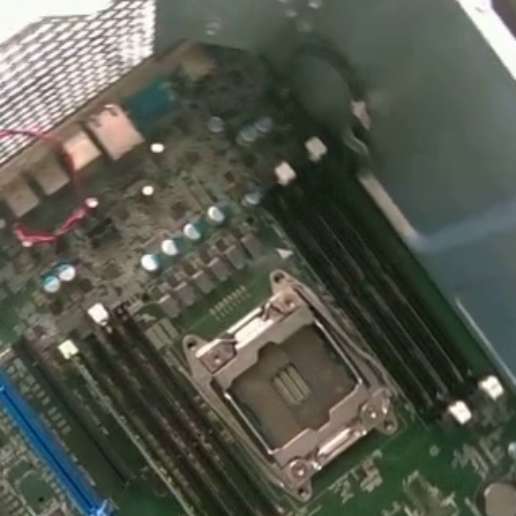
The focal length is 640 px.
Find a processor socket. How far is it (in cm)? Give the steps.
Position in the image: (284, 372)
Edge pixels: (242, 318), (345, 449)
Span in the image = sqrt((345 - 242)^2 + (449 - 318)^2) = 167 px
Physical span: about 8.6 cm
Distance from the camera = focal length * physical span / span in the image = 640 * 8.6 / 167 = 33.0 cm
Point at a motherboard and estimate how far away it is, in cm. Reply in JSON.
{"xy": [223, 370], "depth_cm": 32.2}
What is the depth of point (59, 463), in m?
0.317
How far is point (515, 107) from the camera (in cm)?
20.0
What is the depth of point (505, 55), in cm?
18.5
